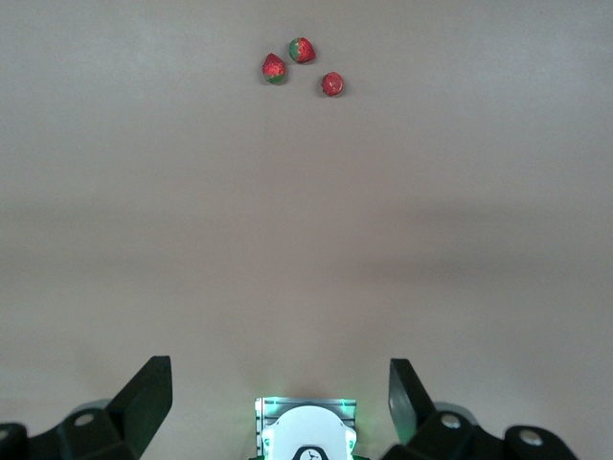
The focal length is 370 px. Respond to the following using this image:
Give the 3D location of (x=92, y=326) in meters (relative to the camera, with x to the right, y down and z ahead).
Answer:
(-0.395, 0.173, 0.671)

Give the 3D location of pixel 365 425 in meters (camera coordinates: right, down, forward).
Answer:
(0.114, 0.391, 0.744)

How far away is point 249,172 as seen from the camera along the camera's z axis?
0.583 metres

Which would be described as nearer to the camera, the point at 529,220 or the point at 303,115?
the point at 303,115

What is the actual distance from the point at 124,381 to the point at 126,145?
17.86 inches

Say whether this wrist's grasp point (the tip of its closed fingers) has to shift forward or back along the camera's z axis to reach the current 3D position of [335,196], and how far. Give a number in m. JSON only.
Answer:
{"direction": "forward", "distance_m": 0.431}

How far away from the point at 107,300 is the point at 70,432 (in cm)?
63.0

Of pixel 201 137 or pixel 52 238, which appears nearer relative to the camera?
pixel 201 137

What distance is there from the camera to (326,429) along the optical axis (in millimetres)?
681

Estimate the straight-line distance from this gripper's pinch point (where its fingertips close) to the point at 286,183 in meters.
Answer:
0.446

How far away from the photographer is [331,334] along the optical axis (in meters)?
0.676

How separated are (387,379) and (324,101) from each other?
519mm

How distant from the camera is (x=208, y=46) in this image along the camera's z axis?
0.526 m

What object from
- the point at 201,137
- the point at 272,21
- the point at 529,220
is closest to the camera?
the point at 272,21

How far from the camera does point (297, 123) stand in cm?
55.9

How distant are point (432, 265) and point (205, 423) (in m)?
0.543

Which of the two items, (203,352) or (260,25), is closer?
(260,25)

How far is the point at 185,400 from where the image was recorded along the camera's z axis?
724mm

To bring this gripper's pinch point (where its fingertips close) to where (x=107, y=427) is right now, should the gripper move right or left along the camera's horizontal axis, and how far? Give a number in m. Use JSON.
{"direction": "left", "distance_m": 0.047}

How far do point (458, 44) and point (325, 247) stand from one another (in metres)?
0.361

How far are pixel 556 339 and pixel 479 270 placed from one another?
0.215 meters

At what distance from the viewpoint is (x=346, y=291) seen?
64.9cm

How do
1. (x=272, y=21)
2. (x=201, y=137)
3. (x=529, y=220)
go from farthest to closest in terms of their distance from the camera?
(x=529, y=220)
(x=201, y=137)
(x=272, y=21)

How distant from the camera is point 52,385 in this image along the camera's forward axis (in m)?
0.714

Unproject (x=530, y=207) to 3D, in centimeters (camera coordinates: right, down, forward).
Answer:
(36.1, -3.9, 60.0)

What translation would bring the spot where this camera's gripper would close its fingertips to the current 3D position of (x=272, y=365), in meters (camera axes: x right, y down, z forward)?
(-0.058, 0.193, 0.534)

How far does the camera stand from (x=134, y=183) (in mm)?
587
